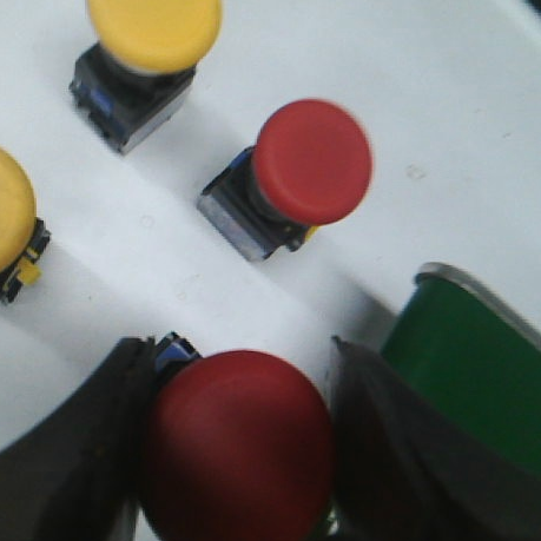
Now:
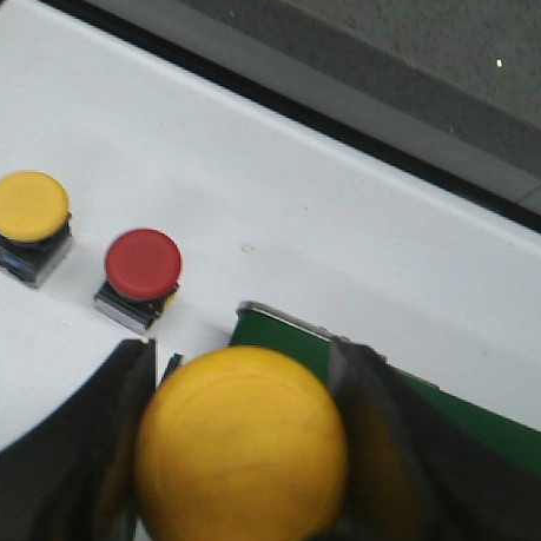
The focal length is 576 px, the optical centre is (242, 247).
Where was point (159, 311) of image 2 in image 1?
[299, 241]
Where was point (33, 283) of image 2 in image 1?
[121, 145]
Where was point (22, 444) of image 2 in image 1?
on the gripper
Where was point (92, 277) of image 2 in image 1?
[201, 158]
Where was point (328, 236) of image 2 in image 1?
[526, 185]
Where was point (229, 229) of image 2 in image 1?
[399, 138]
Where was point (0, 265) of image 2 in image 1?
[79, 104]
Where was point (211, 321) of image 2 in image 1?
[347, 263]
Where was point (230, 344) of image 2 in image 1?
[407, 322]
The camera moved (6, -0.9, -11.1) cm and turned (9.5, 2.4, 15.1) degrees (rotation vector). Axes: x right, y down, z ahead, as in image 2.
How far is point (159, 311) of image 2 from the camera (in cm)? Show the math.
In image 1: (299, 241)
Lens distortion: small
Corrected for the turn = (299, 241) rotated by (-9.5, -2.4, -15.1) degrees = (284, 324)
Disparity in x = 284 - 159 = 125 px
Pixels from centre = 284 - 242 = 42 px
Depth = (focal length × move right - pixels from centre × move ahead) / disparity = (576 × 6 - 42 × (-11.1)) / 125 = (3456 - (-466.2)) / 125 = 3922.2 / 125 = 31.4 cm
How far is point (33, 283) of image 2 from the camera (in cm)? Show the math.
In image 1: (121, 145)
Lens distortion: small
Corrected for the turn = (121, 145) rotated by (-9.5, -2.4, -15.1) degrees = (87, 278)
Disparity in x = 87 - 33 = 54 px
Pixels from centre = 87 - 242 = -155 px
Depth = (focal length × move right - pixels from centre × move ahead) / disparity = (576 × 6 - (-155) × (-11.1)) / 54 = (3456 - 1720.5) / 54 = 1735.5 / 54 = 32.1 cm
